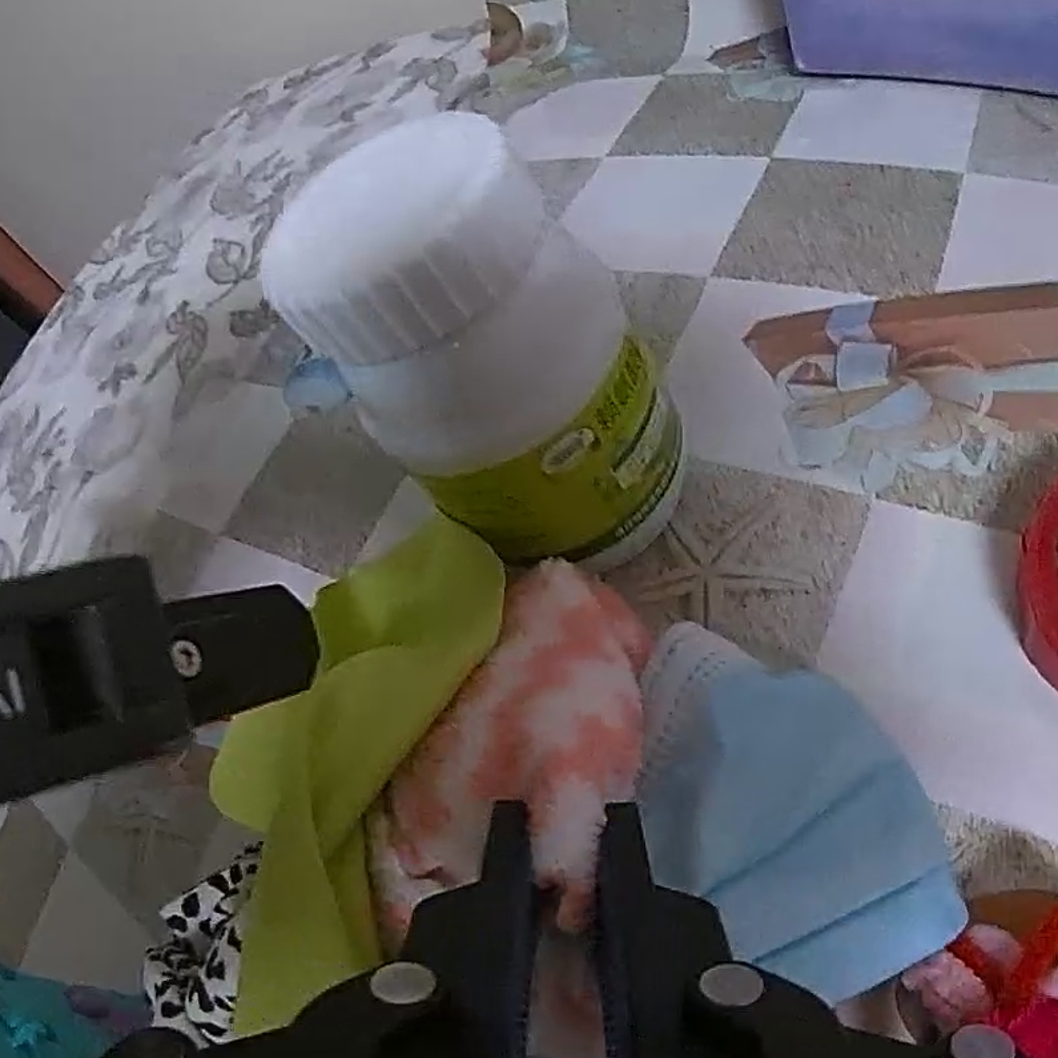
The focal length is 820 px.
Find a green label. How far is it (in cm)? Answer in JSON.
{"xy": [587, 485], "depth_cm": 16.3}
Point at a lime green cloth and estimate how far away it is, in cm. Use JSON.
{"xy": [409, 623], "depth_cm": 16.2}
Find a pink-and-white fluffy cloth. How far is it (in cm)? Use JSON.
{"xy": [542, 725], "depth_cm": 13.1}
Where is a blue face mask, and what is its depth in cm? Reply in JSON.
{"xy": [787, 809], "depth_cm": 12.8}
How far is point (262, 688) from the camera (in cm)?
12.4
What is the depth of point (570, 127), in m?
0.293
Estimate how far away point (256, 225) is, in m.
0.372
